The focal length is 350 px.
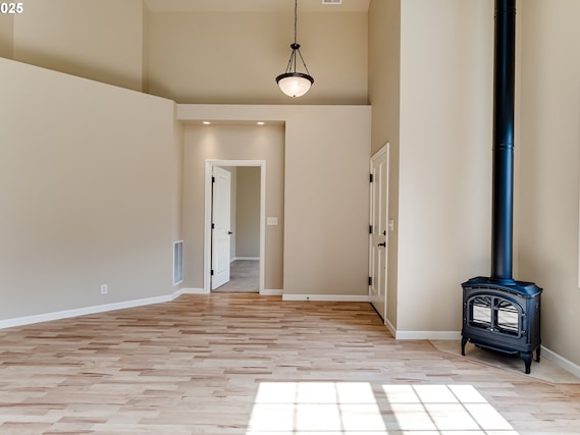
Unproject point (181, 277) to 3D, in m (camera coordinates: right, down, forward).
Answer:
(-1.79, 1.00, 5.85)

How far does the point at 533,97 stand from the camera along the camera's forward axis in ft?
10.7

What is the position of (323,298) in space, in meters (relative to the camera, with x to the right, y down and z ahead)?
(0.53, 1.27, 5.42)

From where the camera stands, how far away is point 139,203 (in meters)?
5.10

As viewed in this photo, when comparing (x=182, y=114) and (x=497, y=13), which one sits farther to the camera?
(x=182, y=114)

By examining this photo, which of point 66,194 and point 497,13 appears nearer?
point 497,13

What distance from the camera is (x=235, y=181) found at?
1102cm

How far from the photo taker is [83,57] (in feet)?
16.8

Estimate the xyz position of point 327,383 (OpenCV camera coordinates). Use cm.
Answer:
(30, 129, 270)

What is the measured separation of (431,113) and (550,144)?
1.11 meters

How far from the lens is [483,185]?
11.7ft

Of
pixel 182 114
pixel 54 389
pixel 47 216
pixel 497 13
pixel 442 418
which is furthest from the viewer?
pixel 182 114

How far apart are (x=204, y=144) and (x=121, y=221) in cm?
184

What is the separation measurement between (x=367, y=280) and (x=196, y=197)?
311cm

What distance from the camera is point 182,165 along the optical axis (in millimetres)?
5880

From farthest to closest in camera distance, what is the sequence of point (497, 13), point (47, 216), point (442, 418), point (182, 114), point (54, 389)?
point (182, 114) → point (47, 216) → point (497, 13) → point (54, 389) → point (442, 418)

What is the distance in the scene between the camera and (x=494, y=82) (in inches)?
128

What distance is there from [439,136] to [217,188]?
3.76m

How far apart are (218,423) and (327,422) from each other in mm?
686

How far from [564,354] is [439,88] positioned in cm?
275

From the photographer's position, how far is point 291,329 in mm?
4033

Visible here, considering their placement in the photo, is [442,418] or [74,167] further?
[74,167]

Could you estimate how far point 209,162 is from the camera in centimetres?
589
